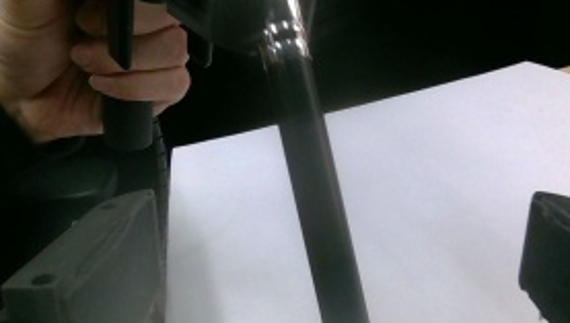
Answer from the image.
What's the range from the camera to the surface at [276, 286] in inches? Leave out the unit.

12.5

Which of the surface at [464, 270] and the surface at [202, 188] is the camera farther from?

surface at [202, 188]

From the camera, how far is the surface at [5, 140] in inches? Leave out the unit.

10.2

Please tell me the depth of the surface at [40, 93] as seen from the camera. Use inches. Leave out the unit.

9.2

